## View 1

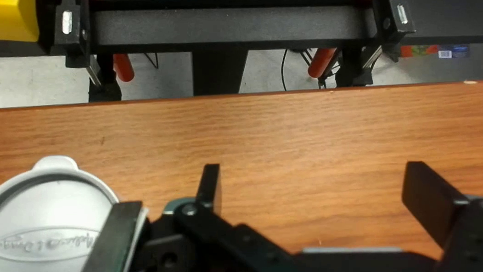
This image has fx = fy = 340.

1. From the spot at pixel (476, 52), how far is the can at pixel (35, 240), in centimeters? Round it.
151
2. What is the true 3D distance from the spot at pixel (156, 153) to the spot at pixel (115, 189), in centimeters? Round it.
3
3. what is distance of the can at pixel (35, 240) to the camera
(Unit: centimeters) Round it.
15
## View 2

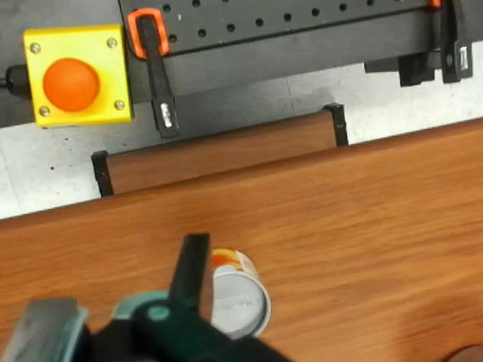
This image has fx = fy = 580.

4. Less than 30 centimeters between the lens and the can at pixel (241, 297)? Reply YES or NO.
NO
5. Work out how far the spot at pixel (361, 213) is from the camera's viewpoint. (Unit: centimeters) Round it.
52
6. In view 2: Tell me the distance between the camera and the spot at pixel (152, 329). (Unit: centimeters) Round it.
11
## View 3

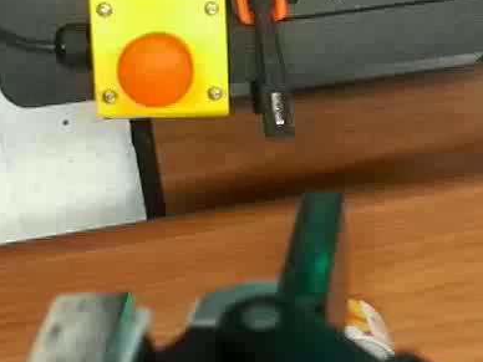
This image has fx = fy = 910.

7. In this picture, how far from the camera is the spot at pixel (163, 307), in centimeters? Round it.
58
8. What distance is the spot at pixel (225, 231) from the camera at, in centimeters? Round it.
56
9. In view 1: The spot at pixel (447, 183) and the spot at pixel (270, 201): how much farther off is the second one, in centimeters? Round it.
10
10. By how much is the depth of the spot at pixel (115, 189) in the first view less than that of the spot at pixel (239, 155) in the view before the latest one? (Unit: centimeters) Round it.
89
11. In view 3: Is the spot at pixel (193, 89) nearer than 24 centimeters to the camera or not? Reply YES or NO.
NO
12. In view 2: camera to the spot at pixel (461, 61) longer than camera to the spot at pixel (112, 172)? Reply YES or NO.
NO
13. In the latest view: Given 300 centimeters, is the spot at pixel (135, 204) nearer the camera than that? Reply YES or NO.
YES
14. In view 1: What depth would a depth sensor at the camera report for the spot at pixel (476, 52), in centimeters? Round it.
124
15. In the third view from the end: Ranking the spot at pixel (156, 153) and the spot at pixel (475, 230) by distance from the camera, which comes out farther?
spot at pixel (156, 153)
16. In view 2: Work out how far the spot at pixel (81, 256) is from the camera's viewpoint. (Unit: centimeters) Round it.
50
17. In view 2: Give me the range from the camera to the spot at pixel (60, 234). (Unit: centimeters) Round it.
49
